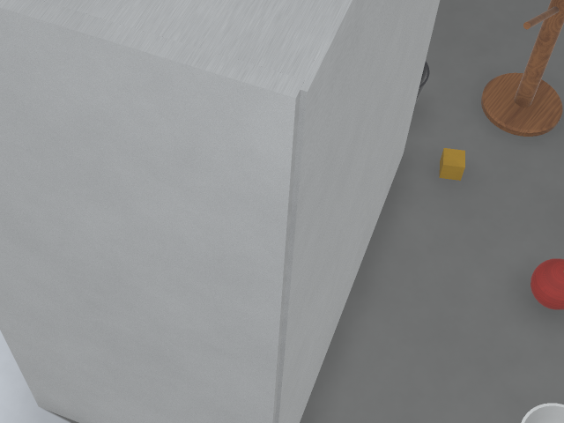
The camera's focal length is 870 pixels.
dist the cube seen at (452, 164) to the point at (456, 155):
1.6 centimeters
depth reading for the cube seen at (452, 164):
116.3 centimeters
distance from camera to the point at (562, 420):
90.4 centimeters
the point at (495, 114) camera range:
123.8 centimeters
